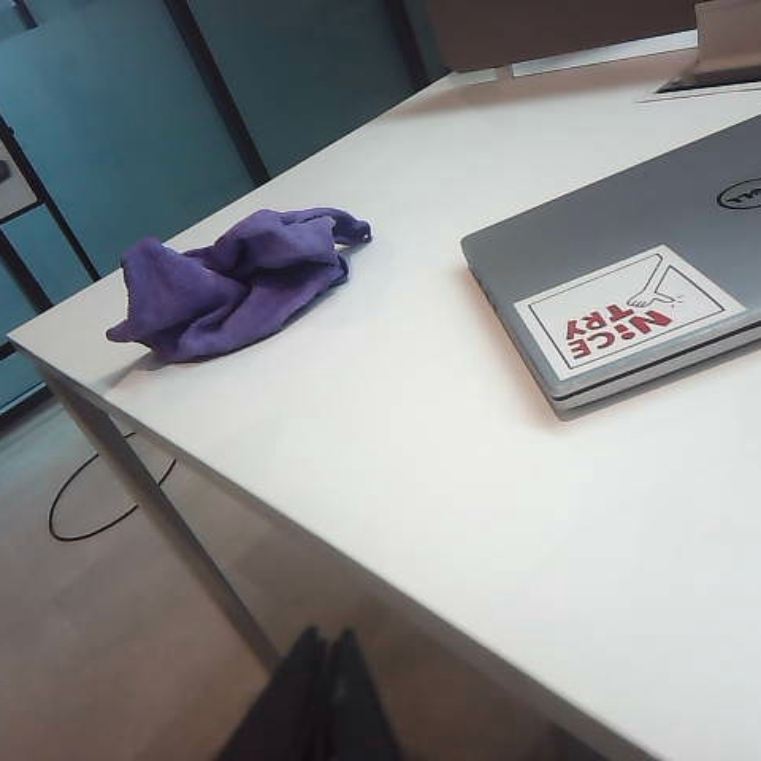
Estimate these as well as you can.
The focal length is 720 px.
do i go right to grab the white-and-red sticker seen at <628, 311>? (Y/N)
Y
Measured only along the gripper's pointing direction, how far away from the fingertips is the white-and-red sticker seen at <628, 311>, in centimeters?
28.0 centimeters
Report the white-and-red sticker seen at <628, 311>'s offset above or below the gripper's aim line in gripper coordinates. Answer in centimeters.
8.5 centimeters down
